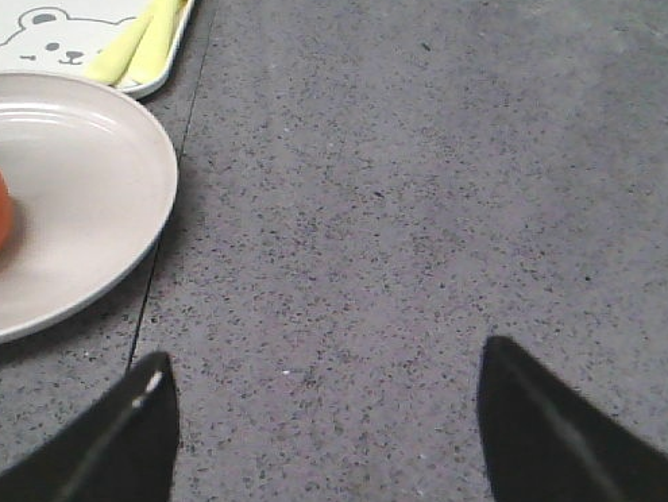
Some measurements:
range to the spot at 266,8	530 millimetres.
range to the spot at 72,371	307 millimetres.
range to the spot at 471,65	505 millimetres.
